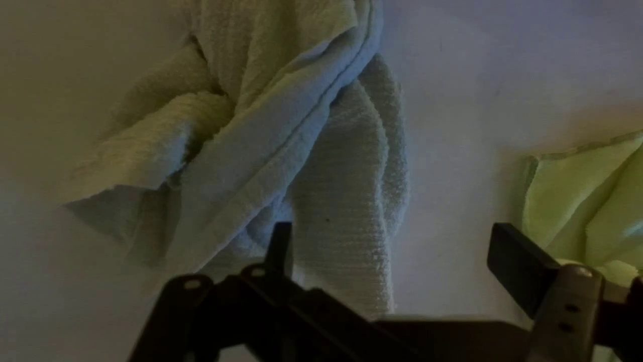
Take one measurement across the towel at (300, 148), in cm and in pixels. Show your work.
Real size: about 17.2 cm
Opposite edges: (112, 123), (406, 163)
Size in pixels = sqrt((406 - 112)^2 + (163 - 123)^2) = 297 px
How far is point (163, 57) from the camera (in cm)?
20.5
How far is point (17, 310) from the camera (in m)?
0.203
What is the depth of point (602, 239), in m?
0.262
